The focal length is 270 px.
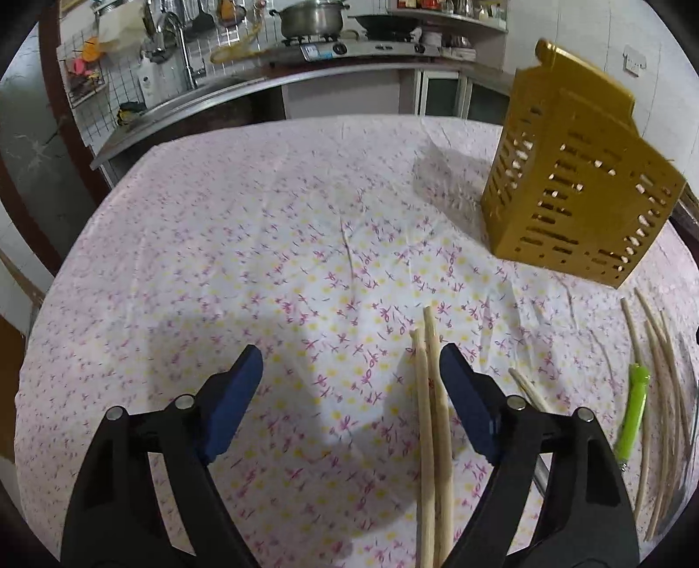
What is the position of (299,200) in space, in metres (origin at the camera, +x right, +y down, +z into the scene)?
(-0.041, -0.063, 0.211)

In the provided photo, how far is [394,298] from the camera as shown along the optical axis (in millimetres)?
155

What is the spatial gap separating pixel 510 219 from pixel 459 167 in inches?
4.77

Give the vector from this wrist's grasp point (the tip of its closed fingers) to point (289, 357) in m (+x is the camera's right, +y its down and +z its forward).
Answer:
(-0.031, 0.006, 0.003)

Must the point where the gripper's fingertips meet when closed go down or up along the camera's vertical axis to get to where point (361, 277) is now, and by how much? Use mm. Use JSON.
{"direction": "up", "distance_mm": 35}

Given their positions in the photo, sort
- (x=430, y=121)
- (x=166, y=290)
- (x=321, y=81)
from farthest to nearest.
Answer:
(x=321, y=81)
(x=430, y=121)
(x=166, y=290)

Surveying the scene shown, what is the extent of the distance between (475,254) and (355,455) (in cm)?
14.8

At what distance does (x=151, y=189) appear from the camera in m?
0.242

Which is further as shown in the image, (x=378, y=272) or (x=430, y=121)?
(x=430, y=121)

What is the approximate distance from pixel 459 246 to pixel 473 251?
1.1cm

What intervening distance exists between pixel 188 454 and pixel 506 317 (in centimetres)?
17.0

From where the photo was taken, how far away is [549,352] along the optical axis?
0.129 m

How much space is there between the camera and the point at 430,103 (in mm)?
1027

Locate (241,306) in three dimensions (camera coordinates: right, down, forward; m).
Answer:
(-0.064, 0.017, 0.152)

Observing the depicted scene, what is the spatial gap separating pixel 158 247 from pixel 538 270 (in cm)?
30.2

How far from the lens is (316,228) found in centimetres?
19.1

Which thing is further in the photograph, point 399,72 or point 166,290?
point 399,72

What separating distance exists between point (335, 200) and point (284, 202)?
4.2 centimetres

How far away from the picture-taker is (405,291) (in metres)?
0.158

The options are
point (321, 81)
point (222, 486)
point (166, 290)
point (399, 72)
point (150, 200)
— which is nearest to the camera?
point (222, 486)

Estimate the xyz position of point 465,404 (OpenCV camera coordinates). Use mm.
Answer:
(41, 44, 80)

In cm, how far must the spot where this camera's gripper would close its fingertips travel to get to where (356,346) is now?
0.8

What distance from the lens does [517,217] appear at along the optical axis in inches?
5.84

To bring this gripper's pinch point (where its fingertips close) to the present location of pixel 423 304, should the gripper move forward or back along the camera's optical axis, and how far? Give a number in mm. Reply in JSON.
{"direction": "forward", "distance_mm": 21}

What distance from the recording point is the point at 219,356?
0.435ft

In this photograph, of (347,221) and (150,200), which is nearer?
(347,221)

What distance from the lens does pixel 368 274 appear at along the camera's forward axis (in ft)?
0.541
